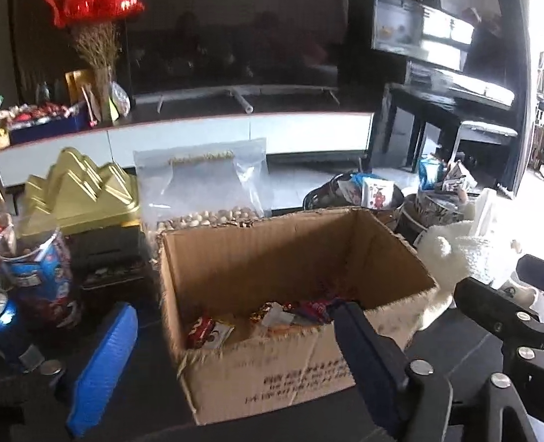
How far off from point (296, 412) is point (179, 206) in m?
0.345

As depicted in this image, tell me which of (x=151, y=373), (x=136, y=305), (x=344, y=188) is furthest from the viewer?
(x=344, y=188)

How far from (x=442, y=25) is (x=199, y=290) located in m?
2.075

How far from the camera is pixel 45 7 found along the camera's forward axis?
0.942m

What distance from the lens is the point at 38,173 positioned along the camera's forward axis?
43.56 inches

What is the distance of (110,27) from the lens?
3.483 ft

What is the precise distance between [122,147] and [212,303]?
44.18 inches

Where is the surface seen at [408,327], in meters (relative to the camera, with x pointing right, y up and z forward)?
(0.133, -0.100, 0.259)

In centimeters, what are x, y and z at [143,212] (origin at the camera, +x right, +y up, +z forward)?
(-20.5, 1.4, 45.7)

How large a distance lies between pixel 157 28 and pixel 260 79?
60.5 cm

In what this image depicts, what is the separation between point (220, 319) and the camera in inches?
14.46

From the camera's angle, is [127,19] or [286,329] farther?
[127,19]

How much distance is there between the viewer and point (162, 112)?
4.285 ft

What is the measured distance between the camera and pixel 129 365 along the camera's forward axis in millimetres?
308

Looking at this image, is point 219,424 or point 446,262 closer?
point 219,424

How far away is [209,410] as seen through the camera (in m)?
0.238

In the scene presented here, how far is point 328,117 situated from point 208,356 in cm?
141.0

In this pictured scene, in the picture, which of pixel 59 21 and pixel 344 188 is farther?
pixel 59 21

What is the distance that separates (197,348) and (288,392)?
0.115 m

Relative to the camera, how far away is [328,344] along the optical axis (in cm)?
22.2

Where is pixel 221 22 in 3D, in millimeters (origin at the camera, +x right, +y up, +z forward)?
(-219, 993, 1270)

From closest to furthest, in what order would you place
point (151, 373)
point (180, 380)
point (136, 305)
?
point (180, 380)
point (151, 373)
point (136, 305)

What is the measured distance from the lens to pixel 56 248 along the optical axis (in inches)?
11.57
